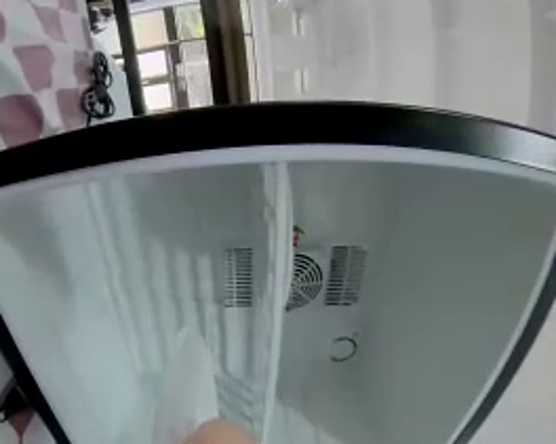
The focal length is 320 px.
How far does the camera sit from the spot at [359, 209] (mm)?
419 mm
Check whether the distance from the camera to the spot at [367, 253] exceeds 220 mm. Write 1 for yes and 0 for no.
1
Compare the depth of the spot at [228, 70] and the spot at [49, 379]; which is closer to the camera?
The spot at [49, 379]
At what distance from the camera does the spot at [325, 266] appear (mm)?
436 mm
Quick check: how far is the spot at [331, 249] from the spot at [49, 379] (mm)?
364 mm
Could you work out the distance between the spot at [325, 266] and the spot at [241, 367] (mm)?
207 mm
Along the viewing direction, how far away is the spot at [331, 249] (mm)?
430 mm
Where along the depth axis is the spot at [241, 367], counting from the camera (mm)?
473 mm
